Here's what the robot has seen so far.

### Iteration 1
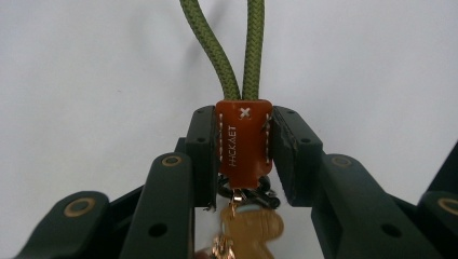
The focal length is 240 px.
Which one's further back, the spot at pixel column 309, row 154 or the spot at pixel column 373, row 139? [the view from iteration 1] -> spot at pixel column 373, row 139
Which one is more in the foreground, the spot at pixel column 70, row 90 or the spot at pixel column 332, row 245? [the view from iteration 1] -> spot at pixel column 332, row 245

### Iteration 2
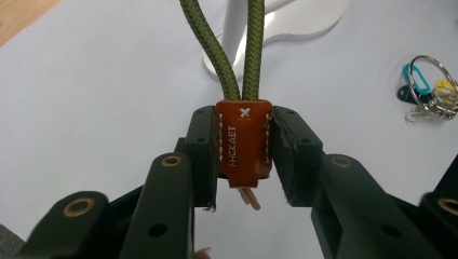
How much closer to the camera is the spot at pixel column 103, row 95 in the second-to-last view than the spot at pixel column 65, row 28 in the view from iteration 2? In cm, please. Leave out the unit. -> 14.0
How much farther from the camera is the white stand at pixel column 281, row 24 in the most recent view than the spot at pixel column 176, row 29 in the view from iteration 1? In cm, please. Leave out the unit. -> 16.3
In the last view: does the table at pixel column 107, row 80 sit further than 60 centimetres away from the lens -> no
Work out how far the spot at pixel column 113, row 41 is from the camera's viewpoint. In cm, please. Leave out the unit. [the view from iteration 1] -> 12.8
